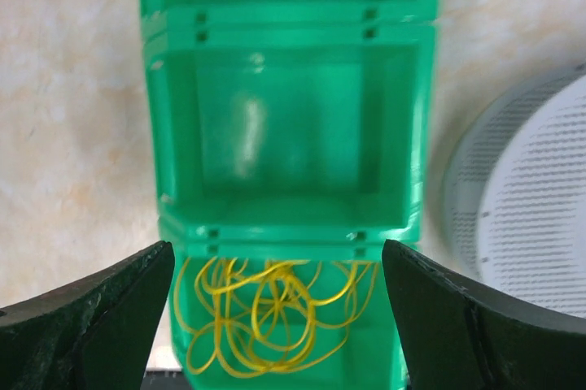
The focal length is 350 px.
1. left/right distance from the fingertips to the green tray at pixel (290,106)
0.3 inches right
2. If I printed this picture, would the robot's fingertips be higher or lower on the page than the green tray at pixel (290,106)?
lower
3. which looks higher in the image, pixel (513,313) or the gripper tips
the gripper tips
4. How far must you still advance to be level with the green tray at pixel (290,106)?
about 5.7 inches
